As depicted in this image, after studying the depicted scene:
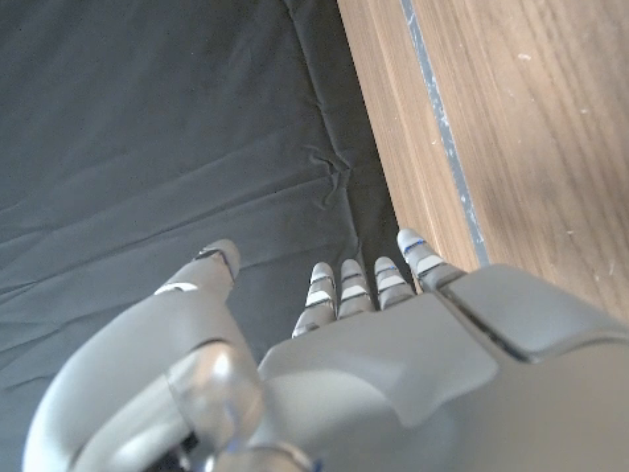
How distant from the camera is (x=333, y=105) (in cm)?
53.6

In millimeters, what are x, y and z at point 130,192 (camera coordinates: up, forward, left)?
(77, 563, 354)

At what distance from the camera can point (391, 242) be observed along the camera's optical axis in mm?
508

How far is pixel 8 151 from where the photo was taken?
620mm

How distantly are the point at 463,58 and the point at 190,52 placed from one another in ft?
1.88

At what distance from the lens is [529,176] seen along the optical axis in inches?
6.57

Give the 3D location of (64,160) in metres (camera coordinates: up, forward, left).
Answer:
(0.140, 0.596, 0.509)

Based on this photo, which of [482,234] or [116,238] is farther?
[116,238]

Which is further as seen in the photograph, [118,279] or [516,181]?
[118,279]

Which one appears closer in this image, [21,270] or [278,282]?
[278,282]

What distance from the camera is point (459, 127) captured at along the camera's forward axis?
23.0 cm

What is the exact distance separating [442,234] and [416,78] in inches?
5.79

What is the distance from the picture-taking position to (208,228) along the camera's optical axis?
0.53 meters

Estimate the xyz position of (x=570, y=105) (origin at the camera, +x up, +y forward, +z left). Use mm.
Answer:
(52, 131, -112)

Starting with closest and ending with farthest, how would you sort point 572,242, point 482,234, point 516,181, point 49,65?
point 572,242
point 516,181
point 482,234
point 49,65

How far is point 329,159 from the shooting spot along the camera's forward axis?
52.4cm

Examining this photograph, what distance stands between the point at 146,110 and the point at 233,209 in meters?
0.27

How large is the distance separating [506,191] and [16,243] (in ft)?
2.68

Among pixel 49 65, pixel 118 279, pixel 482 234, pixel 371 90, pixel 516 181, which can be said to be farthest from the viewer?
pixel 49 65

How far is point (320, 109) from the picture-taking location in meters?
0.54

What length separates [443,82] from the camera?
0.781 feet

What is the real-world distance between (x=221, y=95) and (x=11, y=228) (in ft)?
1.62

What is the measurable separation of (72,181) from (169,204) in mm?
223
